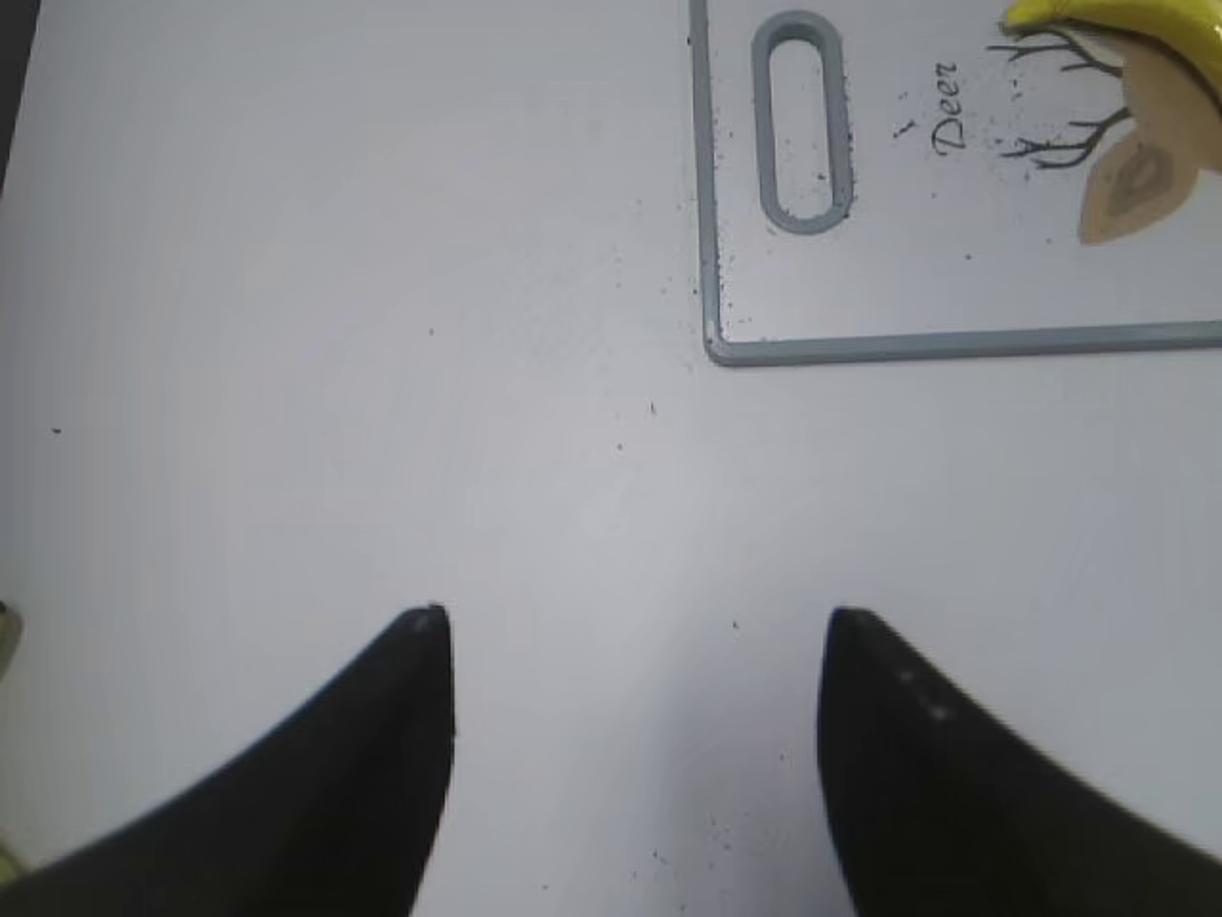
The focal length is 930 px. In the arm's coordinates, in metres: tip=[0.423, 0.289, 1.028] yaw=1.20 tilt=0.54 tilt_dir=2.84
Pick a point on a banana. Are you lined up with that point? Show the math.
Banana: pixel (1186, 27)
Going straight down, the gripper lands at: (649, 626)
Gap right in the image ≈ 0.223 m
Gap up in the image ≈ 0.250 m
Image right, in the arm's axes = (cos(yaw), sin(yaw)) = (cos(1.20), sin(1.20)) = (0.362, 0.932)
Image up, in the arm's axes = (-sin(yaw), cos(yaw)) = (-0.932, 0.362)
Move = gap right × image right + gap up × image up = 0.223 × (0.362, 0.932) + 0.250 × (-0.932, 0.362) = (-0.152, 0.298) m
Target = tip + move = (0.423, 0.289) + (-0.152, 0.298) = (0.271, 0.587) m
Distance to move = √((-0.152)² + 0.298²) = 0.335 m
Lined up (within 0.02 m)? 0.335 ≥ 0.02, so no
